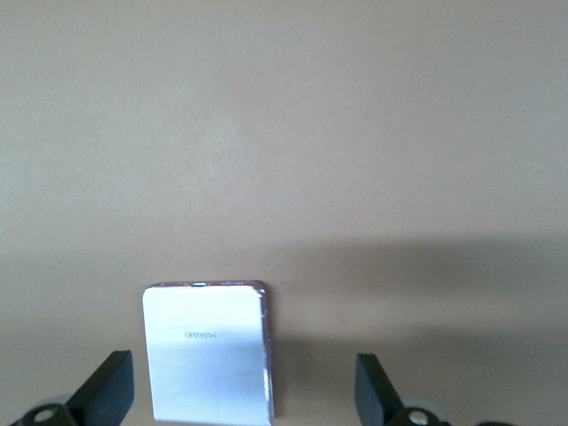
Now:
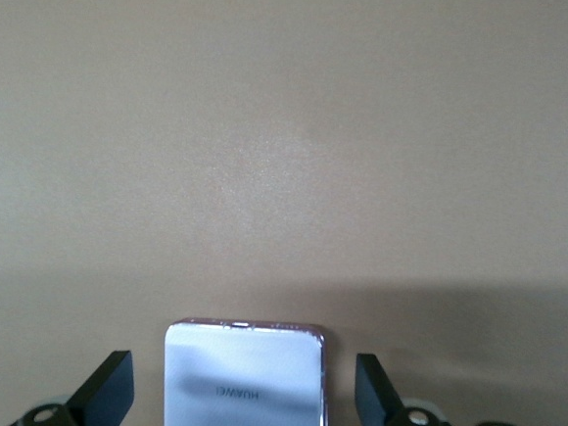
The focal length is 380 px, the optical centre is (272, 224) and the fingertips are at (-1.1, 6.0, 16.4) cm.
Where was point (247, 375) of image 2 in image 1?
[206, 321]
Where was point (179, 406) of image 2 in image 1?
[158, 349]
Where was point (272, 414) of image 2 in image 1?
[228, 349]
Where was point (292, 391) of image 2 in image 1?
[241, 330]
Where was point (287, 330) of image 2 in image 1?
[234, 286]
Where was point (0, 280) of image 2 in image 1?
[1, 264]
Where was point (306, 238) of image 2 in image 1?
[247, 214]
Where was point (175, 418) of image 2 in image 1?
[156, 358]
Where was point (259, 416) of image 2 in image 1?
[218, 351]
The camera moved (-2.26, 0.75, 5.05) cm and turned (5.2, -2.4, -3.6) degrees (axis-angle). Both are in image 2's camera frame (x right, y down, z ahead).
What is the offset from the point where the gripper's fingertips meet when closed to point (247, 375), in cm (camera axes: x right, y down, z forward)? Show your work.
In image 1: (206, 321)
Lens distortion: small
Corrected for the turn = (206, 321) rotated by (-5.2, 2.4, 3.6) degrees = (214, 354)
Parallax in x = 214 − 247 = -33 px
Pixels from centre = 214 − 272 = -58 px
Depth = (focal length × move right − pixels from centre × move ahead) / parallax = (380 × (-2.26) − (-58) × 5.05) / (-33) = (-858.8 − (-292.9)) / (-33) = -565.9 / (-33) = 17.1 cm
Right of the camera = (x − centre x) × depth / focal length = (247 − 272) × 17.1 / 380 = -1.1 cm
Down from the camera = (y − centre y) × depth / focal length = (375 − 224) × 17.1 / 380 = 6.8 cm
Offset = (right, down, depth) − fingertips = (-1.1, 6.8, 17.1) − (-1.1, 6.0, 16.4) = (0.0, 0.8, 0.7) cm
Is that point where the fingertips would close? maybe
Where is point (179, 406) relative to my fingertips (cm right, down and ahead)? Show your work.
In image 1: (158, 349)
Lens distortion: small, but the parallax is too slight for a reliable depth
Depth by eye ≈ 18.5 cm
Right of the camera = (x − centre x) × depth / focal length = (179 − 272) × 18.5 / 380 = -4.5 cm
Down from the camera = (y − centre y) × depth / focal length = (406 − 224) × 18.5 / 380 = 8.9 cm
Offset = (right, down, depth) − fingertips = (-4.5, 8.9, 18.5) − (-1.1, 6.0, 16.4) = (-3.4, 2.9, 2.1) cm
Is that point where the fingertips would close? no
